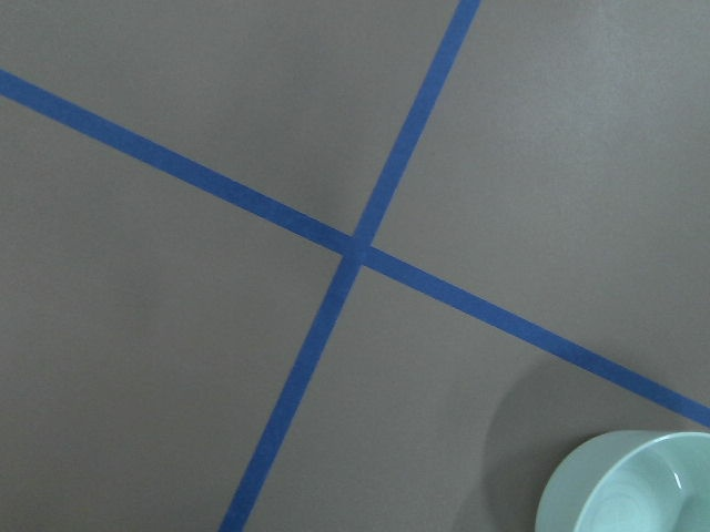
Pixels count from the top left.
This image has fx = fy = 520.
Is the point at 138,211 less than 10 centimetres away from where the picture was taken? no
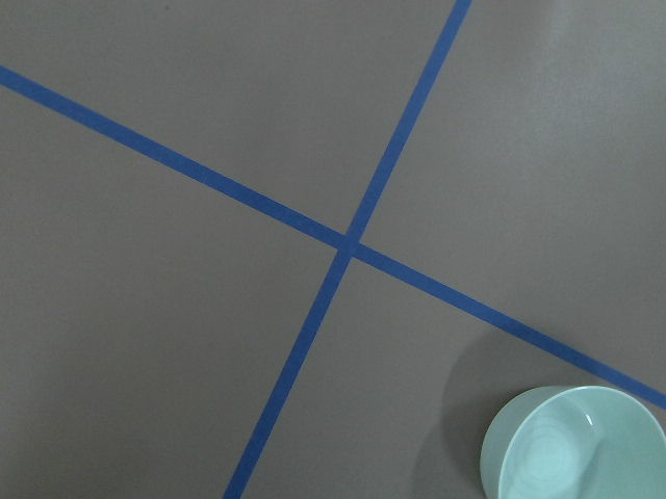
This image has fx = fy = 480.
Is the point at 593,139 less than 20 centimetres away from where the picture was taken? no
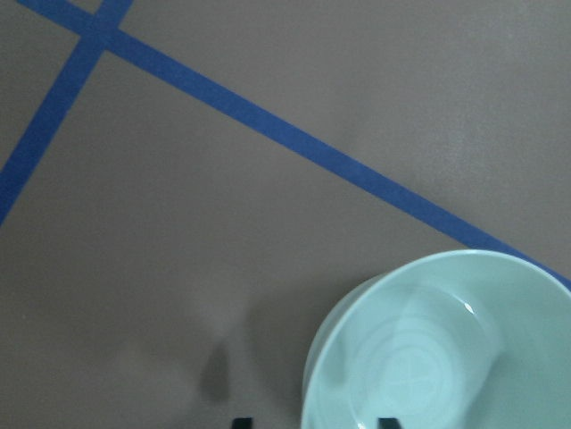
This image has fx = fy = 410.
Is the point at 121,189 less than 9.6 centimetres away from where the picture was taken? no
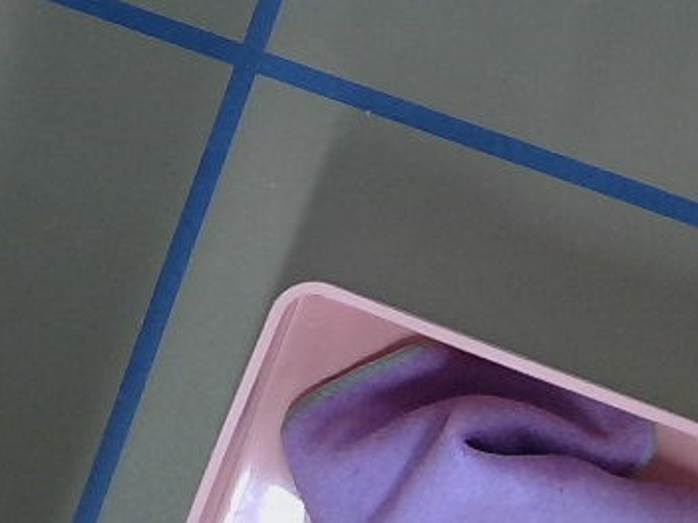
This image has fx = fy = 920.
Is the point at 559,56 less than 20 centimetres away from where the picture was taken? no
